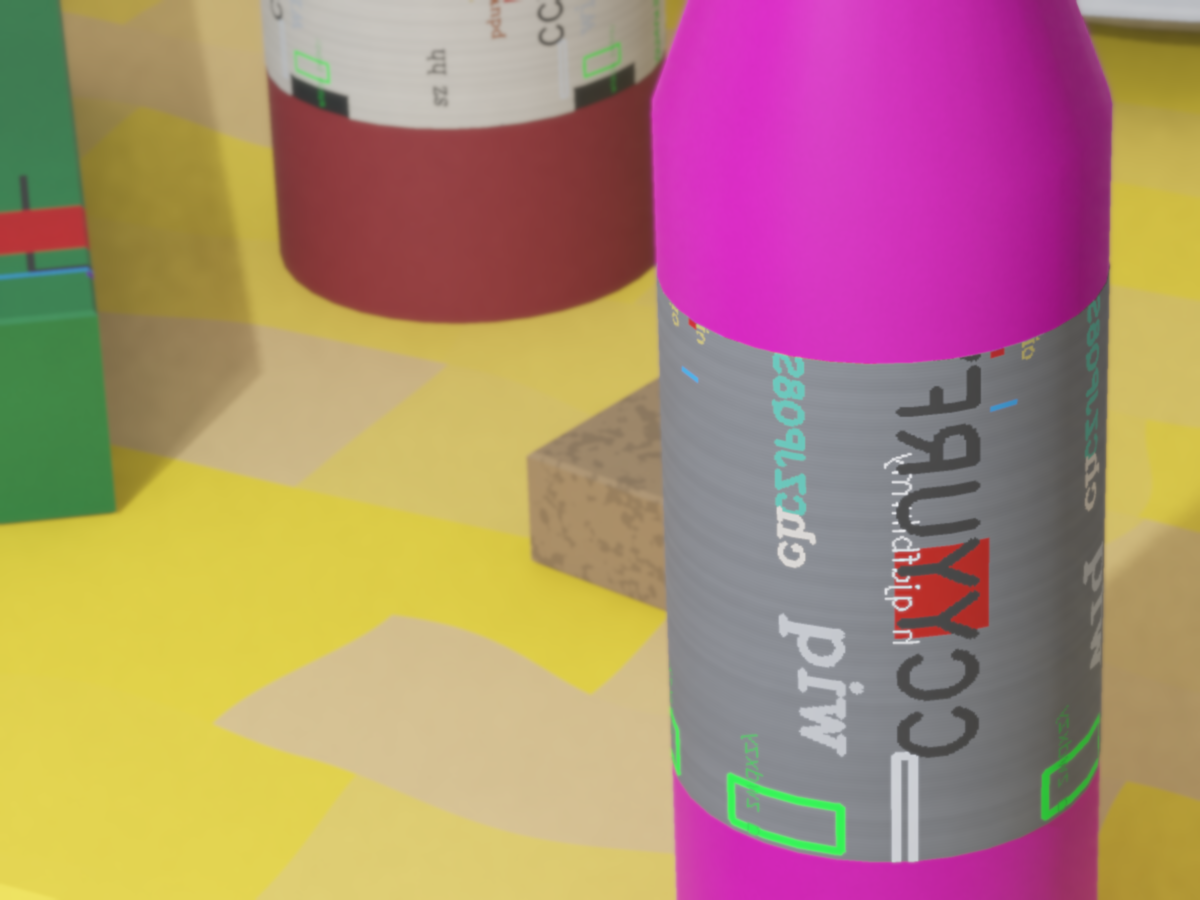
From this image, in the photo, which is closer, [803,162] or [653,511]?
[803,162]

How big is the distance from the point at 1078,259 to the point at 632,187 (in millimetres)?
279

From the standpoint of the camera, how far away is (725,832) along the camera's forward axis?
628 mm

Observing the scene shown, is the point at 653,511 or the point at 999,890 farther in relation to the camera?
the point at 653,511

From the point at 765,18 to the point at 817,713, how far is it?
0.096 m

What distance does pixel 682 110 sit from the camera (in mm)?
586

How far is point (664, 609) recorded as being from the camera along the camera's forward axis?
0.758 metres

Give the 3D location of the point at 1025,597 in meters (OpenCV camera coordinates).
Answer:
(0.056, 0.019, 0.604)

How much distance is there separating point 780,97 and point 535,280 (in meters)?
0.283

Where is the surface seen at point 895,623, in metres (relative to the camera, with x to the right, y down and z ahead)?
(0.039, 0.023, 0.600)

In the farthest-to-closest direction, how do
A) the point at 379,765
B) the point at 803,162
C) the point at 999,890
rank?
1. the point at 379,765
2. the point at 999,890
3. the point at 803,162

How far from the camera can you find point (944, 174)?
1.875 ft

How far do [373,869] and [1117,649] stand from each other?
13.2cm

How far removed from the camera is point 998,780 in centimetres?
61.5

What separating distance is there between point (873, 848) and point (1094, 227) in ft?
0.295

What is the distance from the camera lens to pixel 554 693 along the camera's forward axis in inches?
29.01

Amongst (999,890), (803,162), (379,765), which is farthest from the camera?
(379,765)

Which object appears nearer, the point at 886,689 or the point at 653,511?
the point at 886,689

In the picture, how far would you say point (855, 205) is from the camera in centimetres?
57.2

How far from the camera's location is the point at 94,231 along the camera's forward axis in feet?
2.946

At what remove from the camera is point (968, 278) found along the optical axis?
57.8cm

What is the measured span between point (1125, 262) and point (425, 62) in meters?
0.141

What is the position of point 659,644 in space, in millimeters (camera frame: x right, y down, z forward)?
(10, 32, 749)
